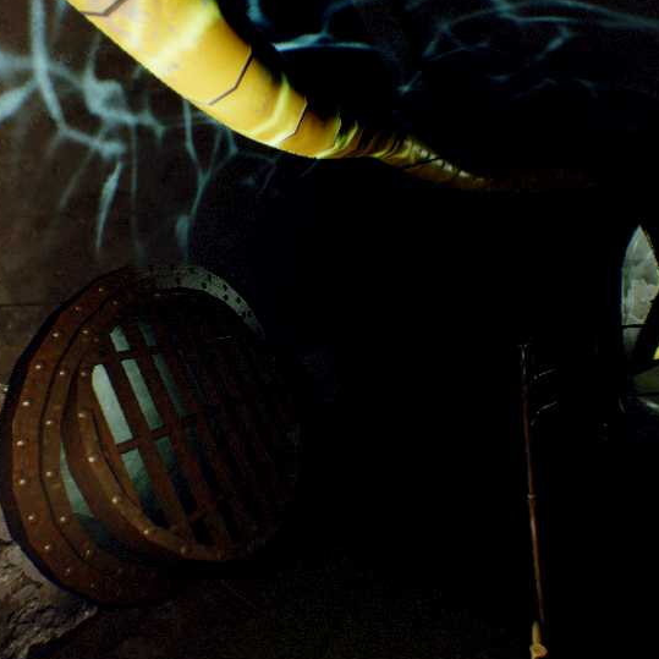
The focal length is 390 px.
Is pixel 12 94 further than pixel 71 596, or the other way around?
pixel 71 596

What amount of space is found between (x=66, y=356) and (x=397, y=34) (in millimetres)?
3236

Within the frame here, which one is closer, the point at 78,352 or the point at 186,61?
the point at 186,61

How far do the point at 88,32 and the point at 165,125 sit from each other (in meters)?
0.80

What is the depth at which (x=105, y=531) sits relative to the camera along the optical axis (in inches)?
169

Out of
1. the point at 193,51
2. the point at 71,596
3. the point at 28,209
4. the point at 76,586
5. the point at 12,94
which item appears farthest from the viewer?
the point at 71,596

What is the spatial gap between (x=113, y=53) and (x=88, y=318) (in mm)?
1810

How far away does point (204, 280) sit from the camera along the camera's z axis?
4076mm

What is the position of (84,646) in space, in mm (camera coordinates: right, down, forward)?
(-1871, 2402, 2923)

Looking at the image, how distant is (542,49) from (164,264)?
3445mm

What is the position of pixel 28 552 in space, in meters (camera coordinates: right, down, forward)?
(-2.10, 1.54, 2.65)

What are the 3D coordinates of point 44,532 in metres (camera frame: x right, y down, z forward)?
(-1.95, 1.38, 2.59)

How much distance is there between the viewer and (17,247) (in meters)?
2.56

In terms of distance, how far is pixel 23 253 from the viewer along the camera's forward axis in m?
2.61

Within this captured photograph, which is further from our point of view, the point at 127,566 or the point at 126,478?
the point at 127,566

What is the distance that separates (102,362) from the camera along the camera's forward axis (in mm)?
3048

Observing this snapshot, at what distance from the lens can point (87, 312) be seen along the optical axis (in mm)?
2971

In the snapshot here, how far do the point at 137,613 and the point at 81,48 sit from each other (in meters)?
4.22

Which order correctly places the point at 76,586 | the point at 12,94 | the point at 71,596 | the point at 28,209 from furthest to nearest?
the point at 71,596 > the point at 76,586 > the point at 28,209 > the point at 12,94

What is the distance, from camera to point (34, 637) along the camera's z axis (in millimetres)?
2721

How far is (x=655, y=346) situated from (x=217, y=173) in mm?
10555

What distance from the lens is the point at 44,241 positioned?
2699mm

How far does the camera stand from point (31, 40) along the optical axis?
1988 millimetres
